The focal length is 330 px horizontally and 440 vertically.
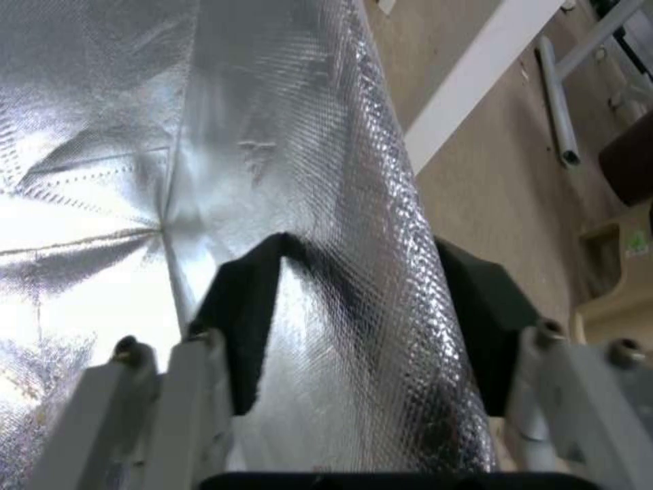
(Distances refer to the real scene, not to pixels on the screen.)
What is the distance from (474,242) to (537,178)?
14.05 inches

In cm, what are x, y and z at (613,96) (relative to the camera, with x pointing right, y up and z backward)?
(138.7, 54.2, -158.5)

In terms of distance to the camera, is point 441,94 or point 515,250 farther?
point 515,250

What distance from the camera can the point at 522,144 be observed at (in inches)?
31.95

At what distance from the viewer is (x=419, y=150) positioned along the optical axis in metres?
0.261

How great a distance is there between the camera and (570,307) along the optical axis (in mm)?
632

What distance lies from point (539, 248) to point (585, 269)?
0.178 meters

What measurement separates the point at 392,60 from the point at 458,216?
0.873ft

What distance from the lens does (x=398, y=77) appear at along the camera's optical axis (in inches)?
25.26

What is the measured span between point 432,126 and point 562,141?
0.931 m

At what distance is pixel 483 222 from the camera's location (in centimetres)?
58.9

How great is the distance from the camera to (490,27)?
20.0 centimetres

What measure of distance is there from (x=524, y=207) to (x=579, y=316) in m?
0.187

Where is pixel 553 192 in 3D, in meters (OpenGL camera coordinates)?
(0.553, 0.097, -0.801)

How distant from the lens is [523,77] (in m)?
1.009

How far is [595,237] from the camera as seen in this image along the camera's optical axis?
2.578 feet

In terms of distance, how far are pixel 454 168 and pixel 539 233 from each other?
0.233 meters

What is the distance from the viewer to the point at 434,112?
0.239m

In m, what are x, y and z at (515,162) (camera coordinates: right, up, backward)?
(0.431, 0.141, -0.750)

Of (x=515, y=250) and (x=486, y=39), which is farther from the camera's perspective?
(x=515, y=250)
